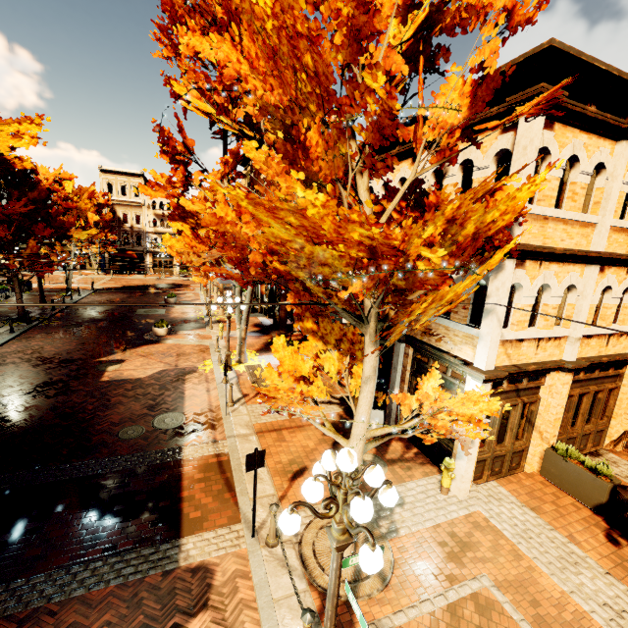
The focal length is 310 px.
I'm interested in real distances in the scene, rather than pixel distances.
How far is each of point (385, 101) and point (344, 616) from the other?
7.33 m

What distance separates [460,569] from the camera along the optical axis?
240 inches

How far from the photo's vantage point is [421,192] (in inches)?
267

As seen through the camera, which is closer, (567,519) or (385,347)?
(567,519)

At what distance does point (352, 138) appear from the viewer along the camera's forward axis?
493 centimetres

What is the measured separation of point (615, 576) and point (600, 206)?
791cm

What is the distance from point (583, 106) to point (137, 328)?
2260 cm

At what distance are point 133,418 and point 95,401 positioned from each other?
81.8 inches

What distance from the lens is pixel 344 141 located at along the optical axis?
3949 mm

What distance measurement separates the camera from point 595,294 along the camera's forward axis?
8.23m

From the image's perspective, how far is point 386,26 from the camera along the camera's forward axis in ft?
12.8

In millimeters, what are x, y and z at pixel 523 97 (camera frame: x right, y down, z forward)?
(4014, -4145, 6016)

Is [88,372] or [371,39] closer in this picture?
[371,39]

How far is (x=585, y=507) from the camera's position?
7852 millimetres

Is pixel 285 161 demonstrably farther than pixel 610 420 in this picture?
No

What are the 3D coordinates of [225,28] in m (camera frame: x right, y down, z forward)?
(-2.89, -9.27, 10.21)

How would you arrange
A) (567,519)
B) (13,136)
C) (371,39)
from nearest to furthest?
1. (371,39)
2. (567,519)
3. (13,136)

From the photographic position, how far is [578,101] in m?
6.51

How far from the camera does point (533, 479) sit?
8.74 meters

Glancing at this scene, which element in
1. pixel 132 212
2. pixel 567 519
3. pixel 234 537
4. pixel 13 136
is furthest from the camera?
pixel 132 212

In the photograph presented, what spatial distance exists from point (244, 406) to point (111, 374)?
6.65 meters

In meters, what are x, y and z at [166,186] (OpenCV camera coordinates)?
(-6.39, -5.50, 13.59)

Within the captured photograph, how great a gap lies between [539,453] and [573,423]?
1.99m
